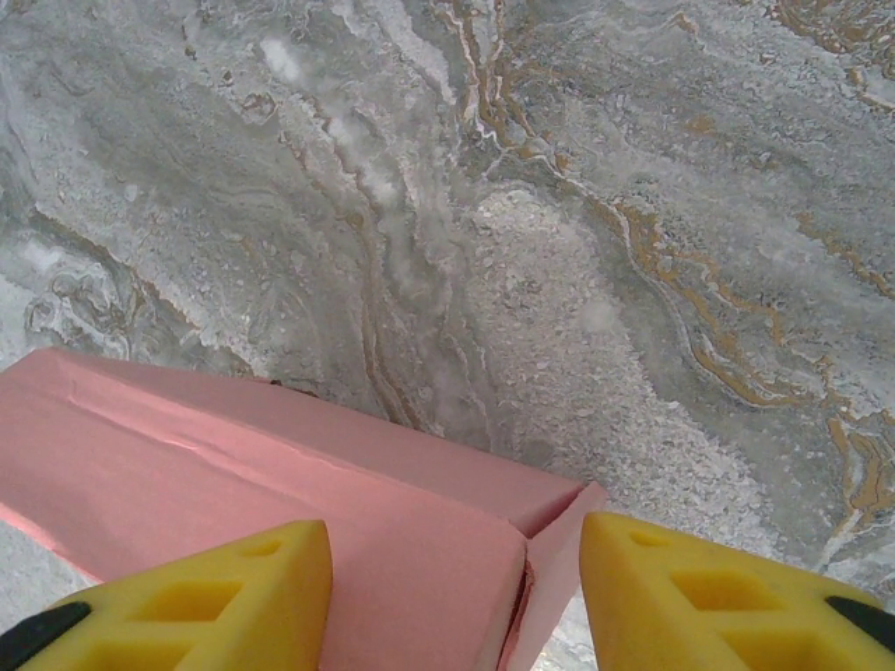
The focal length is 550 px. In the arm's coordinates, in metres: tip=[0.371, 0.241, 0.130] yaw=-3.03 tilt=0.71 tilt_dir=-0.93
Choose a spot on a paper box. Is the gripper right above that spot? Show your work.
Paper box: at (280, 475)
Going straight down, the gripper lands at: (463, 538)
Error right in the picture: about -0.039 m
Error up in the picture: about 0.010 m
Picture right, in the arm's axes = (cos(yaw), sin(yaw)) = (cos(-3.03), sin(-3.03)) = (-0.994, -0.111)
Picture up, in the arm's axes = (-sin(yaw), cos(yaw)) = (0.111, -0.994)
Move = error right * picture right + error up * picture up = -0.039 * (-0.994, -0.111) + 0.010 * (0.111, -0.994) = (0.040, -0.006) m
Target = tip + move = (0.371, 0.241) + (0.040, -0.006) = (0.411, 0.235) m
Length of the move = sqrt(0.040^2 + (-0.006)^2) = 0.040 m
Lined up (within 0.02 m)? 0.040 >= 0.02, so no
